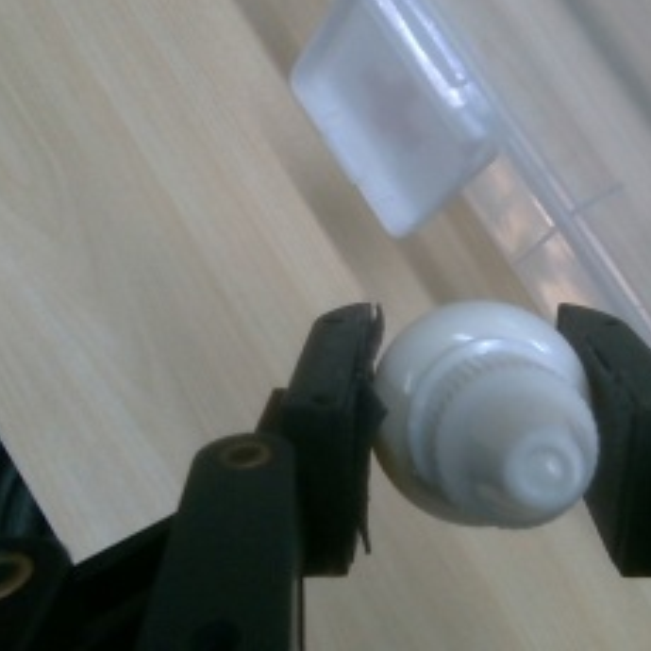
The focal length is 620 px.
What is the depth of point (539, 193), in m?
0.26
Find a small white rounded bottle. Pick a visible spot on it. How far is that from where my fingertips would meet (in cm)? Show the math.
Where the fingertips would meet: pixel (455, 346), depth ~ 11.2 cm
Small white rounded bottle: pixel (488, 408), depth ~ 7.1 cm
Forward = object depth - fingertip depth = 7.1 - 11.2 = -4.1 cm
Right of the fingertips ~ 0.1 cm
Down from the fingertips ~ 0.5 cm
Distance = sqrt(forward**2 + right**2 + down**2) = sqrt((-4.1)**2 + 0.1**2 + 0.5**2) = 4.1 cm
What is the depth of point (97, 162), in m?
0.26
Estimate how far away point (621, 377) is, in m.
0.08
